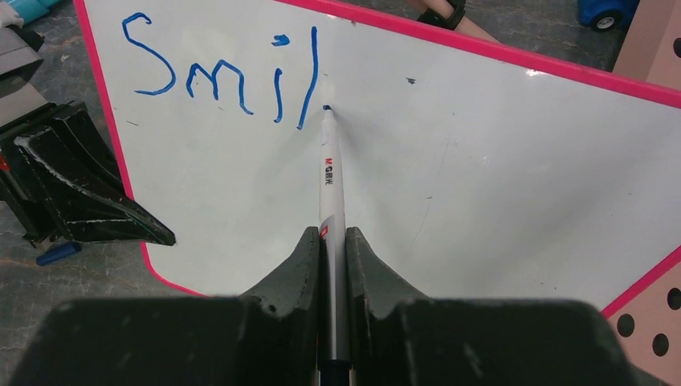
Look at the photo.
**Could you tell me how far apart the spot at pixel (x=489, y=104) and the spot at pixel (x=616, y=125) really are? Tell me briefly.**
Around 5.4 centimeters.

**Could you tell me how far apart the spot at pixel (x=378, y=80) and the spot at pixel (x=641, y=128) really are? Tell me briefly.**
Around 11.7 centimeters.

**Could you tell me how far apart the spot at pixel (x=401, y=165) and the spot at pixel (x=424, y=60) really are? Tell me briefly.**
Around 5.6 centimeters.

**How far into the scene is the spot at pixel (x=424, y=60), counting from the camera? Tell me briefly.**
The depth is 15.8 centimeters.

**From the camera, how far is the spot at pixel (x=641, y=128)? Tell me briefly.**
Its depth is about 14.9 centimeters.

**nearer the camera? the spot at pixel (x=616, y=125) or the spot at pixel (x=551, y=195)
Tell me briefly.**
The spot at pixel (x=616, y=125), by the look of it.

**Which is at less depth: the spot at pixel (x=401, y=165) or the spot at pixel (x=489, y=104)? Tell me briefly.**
I'd say the spot at pixel (x=489, y=104).

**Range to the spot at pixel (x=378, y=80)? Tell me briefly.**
About 16.9 centimeters.

